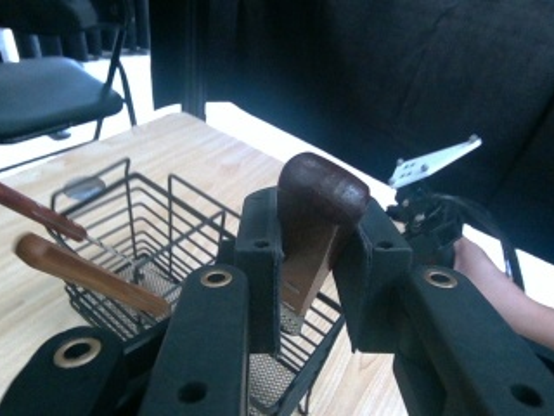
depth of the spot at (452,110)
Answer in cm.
It's 112.7 centimetres away.
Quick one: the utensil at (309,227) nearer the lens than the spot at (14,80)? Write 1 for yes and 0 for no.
1
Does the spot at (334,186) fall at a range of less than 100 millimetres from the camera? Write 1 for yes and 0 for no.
1
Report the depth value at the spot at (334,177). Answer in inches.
The depth is 3.2 inches.
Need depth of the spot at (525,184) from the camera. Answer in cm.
Its depth is about 109.1 centimetres.
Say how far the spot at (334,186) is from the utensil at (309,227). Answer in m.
Approximately 0.013 metres.
